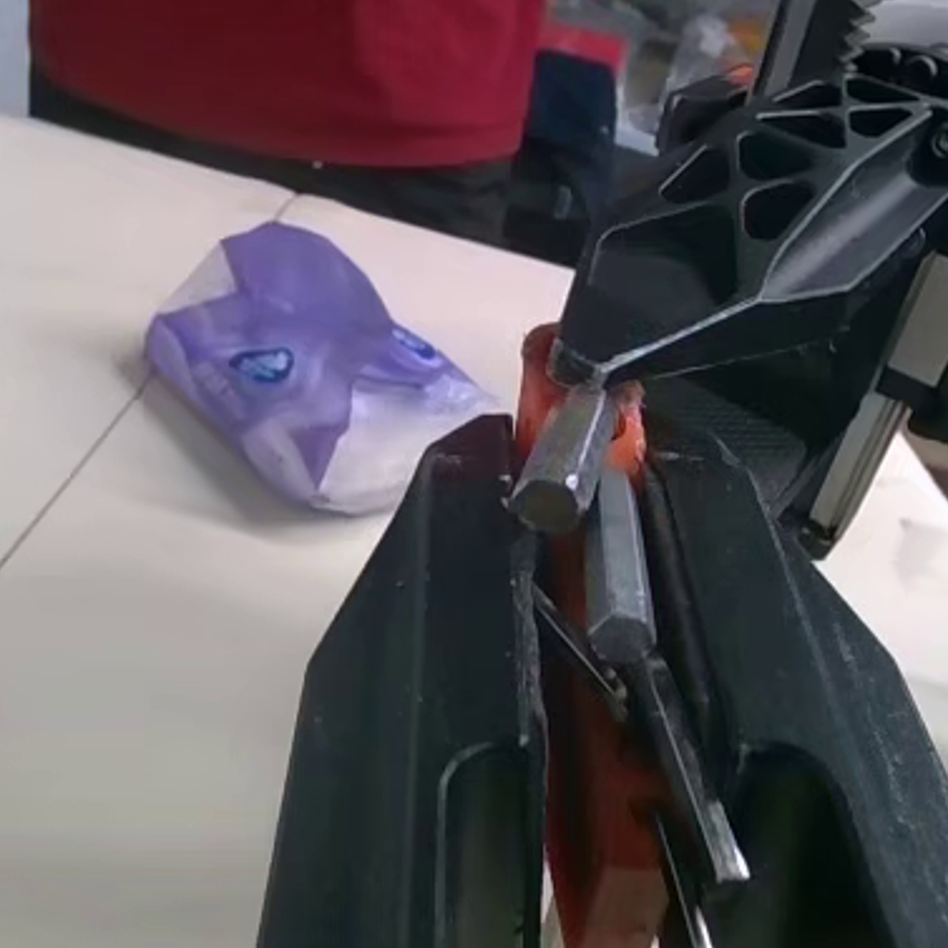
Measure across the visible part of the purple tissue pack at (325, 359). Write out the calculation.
Physical size ≈ 7.6 cm
Endpoints: (237, 450), (381, 303)
Size in pixels = √((381 − 237)² + (450 − 303)²) = 206 px
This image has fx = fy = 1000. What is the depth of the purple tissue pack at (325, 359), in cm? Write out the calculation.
Distance = focal length × physical size / size in pixels = 1000 × 7.6 / 206 = 36.9 cm
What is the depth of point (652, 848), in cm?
6.4
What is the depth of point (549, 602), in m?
0.072
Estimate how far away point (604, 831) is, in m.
0.065
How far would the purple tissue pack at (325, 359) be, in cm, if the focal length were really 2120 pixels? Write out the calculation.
Distance = focal length × physical size / size in pixels = 2120 × 7.6 / 206 = 78.2 cm
